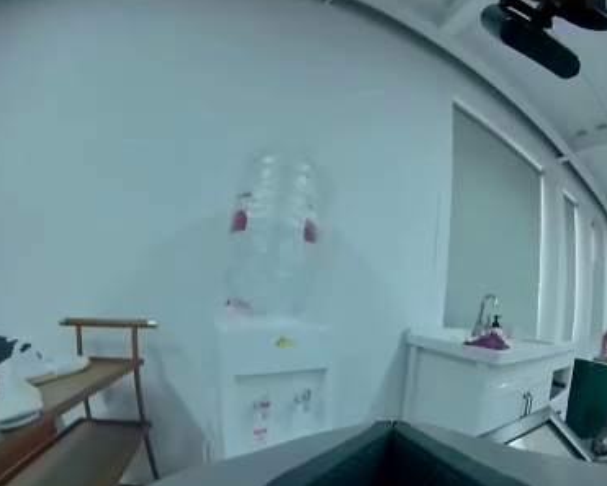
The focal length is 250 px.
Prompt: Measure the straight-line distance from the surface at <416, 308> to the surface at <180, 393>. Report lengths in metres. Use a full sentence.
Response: The distance separating the surface at <416, 308> and the surface at <180, 393> is roughly 1.100 metres.

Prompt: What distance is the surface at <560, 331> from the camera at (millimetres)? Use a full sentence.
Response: The depth of the surface at <560, 331> is 1363 millimetres.

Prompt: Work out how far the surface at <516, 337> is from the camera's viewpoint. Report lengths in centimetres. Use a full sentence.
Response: The camera is separated from the surface at <516, 337> by 115.2 centimetres.

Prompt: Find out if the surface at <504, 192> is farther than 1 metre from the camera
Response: Yes

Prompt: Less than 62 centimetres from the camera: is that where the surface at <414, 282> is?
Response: No

